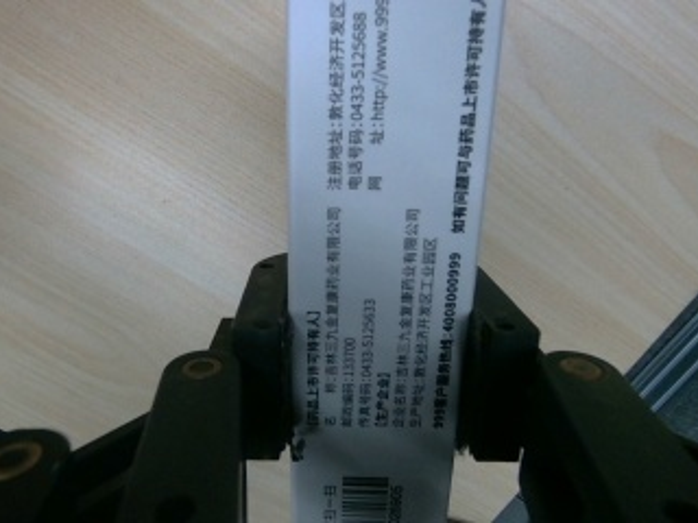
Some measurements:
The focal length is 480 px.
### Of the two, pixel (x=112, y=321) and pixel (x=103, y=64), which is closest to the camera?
Between pixel (x=112, y=321) and pixel (x=103, y=64), the one more in the foreground is pixel (x=103, y=64).

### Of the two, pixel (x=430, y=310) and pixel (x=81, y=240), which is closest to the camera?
Between pixel (x=430, y=310) and pixel (x=81, y=240), the one more in the foreground is pixel (x=430, y=310).

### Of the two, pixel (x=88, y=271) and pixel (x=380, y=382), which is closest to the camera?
Between pixel (x=88, y=271) and pixel (x=380, y=382), the one more in the foreground is pixel (x=380, y=382).

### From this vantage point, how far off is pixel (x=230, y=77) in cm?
Relative to the camera, pixel (x=230, y=77) sits at a depth of 16.9 centimetres.

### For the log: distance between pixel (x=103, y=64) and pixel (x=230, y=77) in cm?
Taking depth into account, pixel (x=103, y=64) and pixel (x=230, y=77) are 4.6 centimetres apart.

